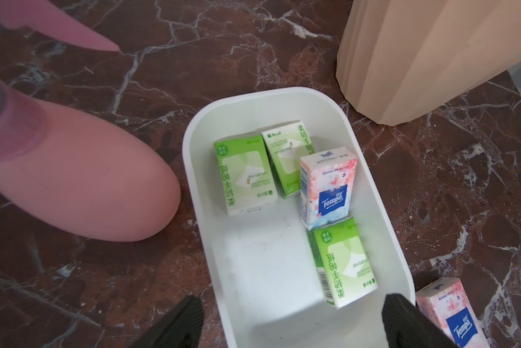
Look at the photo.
To face the box at x=327, y=168 head-on, the hand should translate 33 millimeters to the right and 13 millimeters up.
Centering the tool tip on the pink spray bottle calls for a sideways translation of 114 millimeters to the left.
In image space, the end effector points at the pink spray bottle after moving up.
Moving straight along its axis, the tool tip reaches the level of the box at x=327, y=168 after 118 millimeters.
